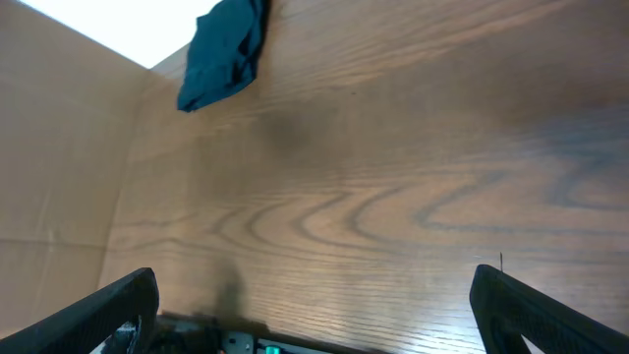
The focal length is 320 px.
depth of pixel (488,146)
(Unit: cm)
36.4 centimetres.
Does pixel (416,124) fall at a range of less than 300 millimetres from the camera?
Nope.
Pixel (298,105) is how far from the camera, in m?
0.577 metres.
